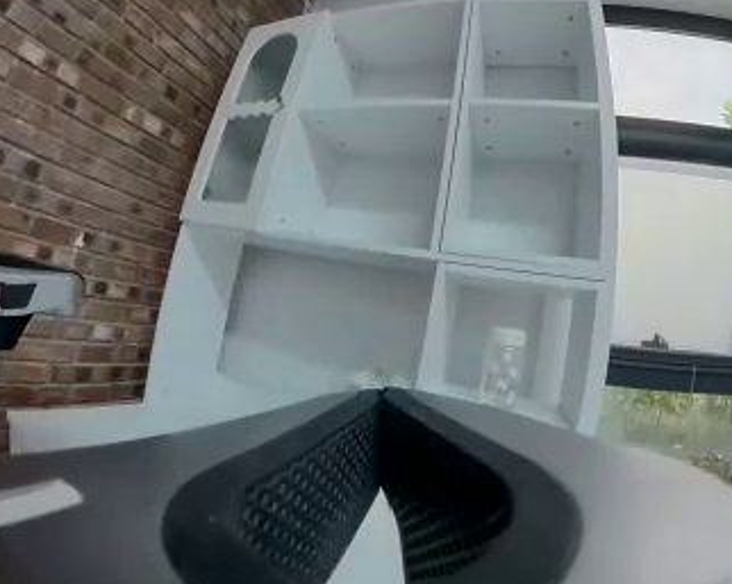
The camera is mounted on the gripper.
A string stretched from the point at (353,398) to the point at (426,353) would measure 490 millimeters.
A string stretched from the point at (369,12) to the point at (501,232) would measure 674 millimeters.
A string stretched from the point at (535,37) to the point at (674,10) would measure 1132 millimeters.
Comparing the point at (426,353) and the point at (369,12), the more distant object is the point at (369,12).
Judging by eye, the point at (535,37) is 644 millimeters from the camera.
Between the point at (674,10) and the point at (353,398), the more distant from the lens is the point at (674,10).
The estimated depth of the point at (501,232) from the camera is 780 millimeters.
